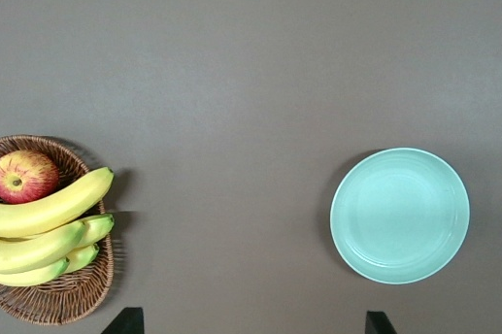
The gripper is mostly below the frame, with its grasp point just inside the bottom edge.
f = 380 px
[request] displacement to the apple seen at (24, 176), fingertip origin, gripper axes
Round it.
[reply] left by 31 cm; up by 5 cm; forward by 31 cm
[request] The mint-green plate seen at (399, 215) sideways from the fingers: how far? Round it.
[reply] right by 19 cm
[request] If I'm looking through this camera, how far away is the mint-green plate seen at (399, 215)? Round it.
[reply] 55 cm
